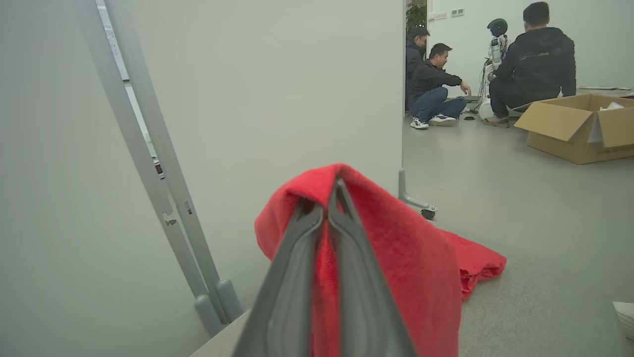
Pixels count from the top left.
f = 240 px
1. Relative to point (x=70, y=166), how far back does point (x=288, y=139) sit? Use centimetres. Format: JSON
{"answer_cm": 22.2}
2. How far back from the lens is the plain pale partition @ (x=272, y=98)? Use centimetres. Format: JSON
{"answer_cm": 56.6}
3. Please report the distance between the lens and point (x=259, y=91). Use centimetres. Format: JSON
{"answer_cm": 54.2}
